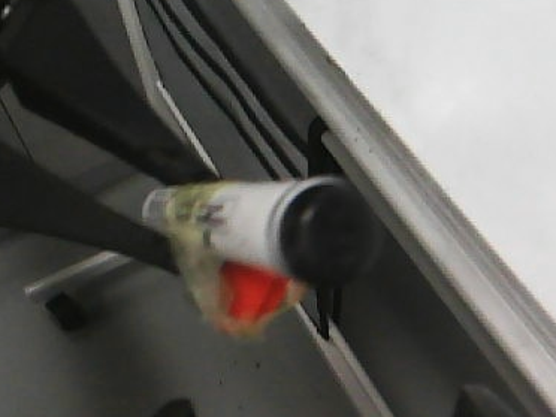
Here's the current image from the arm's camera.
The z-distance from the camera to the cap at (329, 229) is 100mm.
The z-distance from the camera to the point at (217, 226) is 130mm.
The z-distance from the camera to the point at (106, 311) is 1287mm.
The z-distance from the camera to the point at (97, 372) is 1227mm.
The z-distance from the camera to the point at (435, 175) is 270mm.
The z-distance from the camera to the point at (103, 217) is 178mm.
